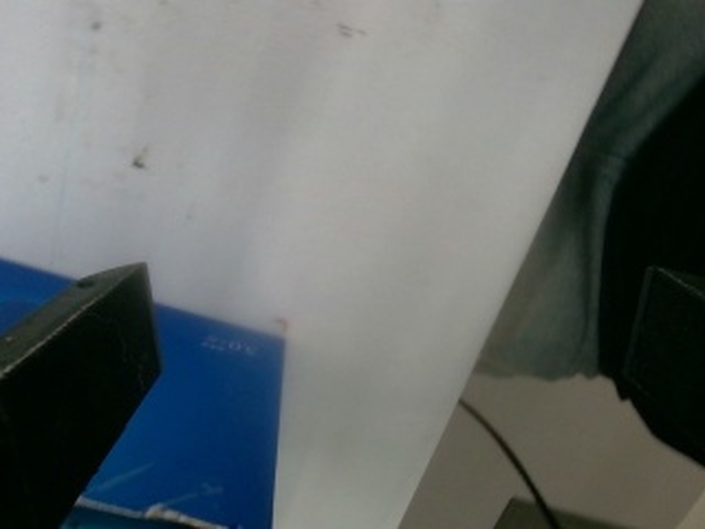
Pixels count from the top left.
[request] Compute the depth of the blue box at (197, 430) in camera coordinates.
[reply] 0.224 m
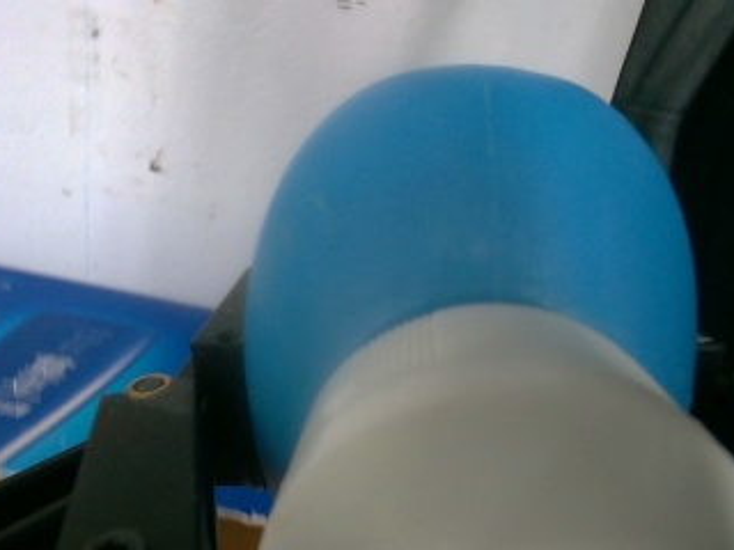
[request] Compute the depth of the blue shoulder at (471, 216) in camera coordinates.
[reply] 0.080 m
